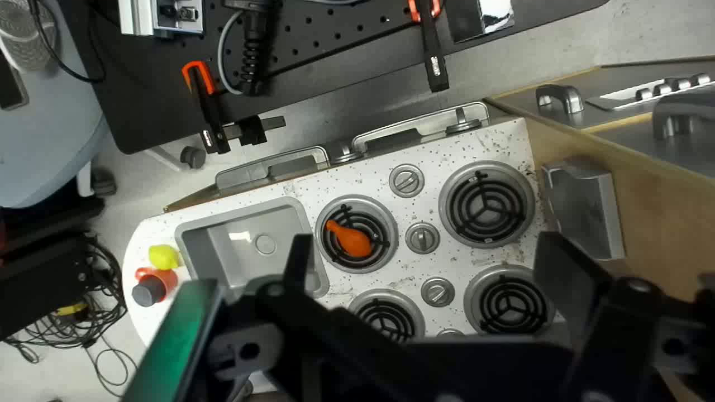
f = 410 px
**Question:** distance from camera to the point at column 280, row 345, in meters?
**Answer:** 0.115 meters

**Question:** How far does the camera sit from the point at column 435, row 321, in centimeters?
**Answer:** 68.2 centimeters

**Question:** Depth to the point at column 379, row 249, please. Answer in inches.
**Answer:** 25.7 inches

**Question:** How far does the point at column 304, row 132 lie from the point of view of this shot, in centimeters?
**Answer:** 120.4 centimeters

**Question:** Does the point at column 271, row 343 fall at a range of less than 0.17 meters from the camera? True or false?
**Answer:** true

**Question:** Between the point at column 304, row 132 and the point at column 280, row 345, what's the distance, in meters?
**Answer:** 1.124 meters

